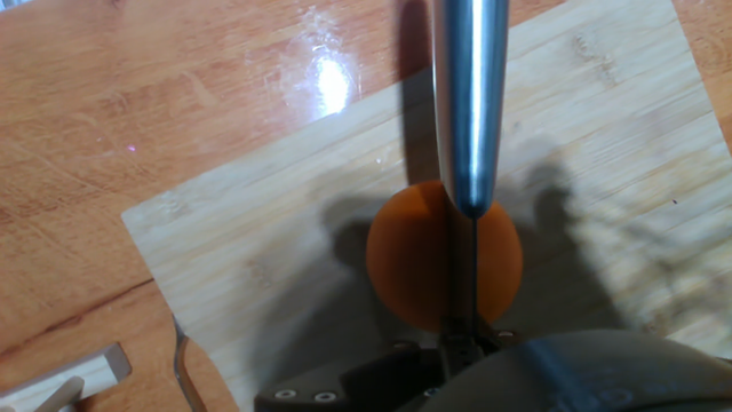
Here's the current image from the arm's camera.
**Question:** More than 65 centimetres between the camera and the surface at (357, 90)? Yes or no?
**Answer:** No

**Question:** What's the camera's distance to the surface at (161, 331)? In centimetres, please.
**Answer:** 31.2

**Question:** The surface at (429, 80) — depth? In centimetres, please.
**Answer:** 29.2

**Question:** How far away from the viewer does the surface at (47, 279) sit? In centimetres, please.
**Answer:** 30.5

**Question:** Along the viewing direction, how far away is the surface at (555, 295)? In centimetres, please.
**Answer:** 30.8

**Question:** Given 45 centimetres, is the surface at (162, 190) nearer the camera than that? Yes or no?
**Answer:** Yes

